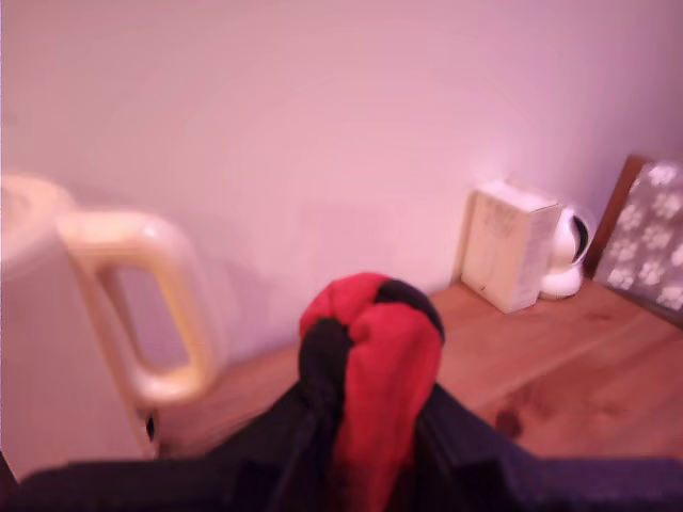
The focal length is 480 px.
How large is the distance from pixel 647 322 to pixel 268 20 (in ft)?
1.862

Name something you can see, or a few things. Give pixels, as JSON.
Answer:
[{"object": "footbag", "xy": [371, 358]}]

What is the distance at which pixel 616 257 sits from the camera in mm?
679

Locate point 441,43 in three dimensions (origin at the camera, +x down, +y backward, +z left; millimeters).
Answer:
(-215, -480, -96)

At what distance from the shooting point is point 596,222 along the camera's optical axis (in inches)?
27.68

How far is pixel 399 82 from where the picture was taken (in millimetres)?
478

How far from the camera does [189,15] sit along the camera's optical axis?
36.0cm

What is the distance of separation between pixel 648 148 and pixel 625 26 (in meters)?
0.234

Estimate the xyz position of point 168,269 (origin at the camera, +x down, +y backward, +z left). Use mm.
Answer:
(6, -292, 107)

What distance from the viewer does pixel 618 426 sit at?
0.475 m

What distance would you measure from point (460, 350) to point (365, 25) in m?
0.363

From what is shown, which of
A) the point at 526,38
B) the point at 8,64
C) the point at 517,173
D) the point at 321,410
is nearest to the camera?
the point at 321,410

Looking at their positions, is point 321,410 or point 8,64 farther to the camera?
point 8,64

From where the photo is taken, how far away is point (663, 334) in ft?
1.953

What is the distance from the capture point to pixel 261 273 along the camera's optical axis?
508 millimetres

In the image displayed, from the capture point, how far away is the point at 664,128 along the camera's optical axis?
754mm

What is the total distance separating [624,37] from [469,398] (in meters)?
0.492

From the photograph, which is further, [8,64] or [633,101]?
[633,101]
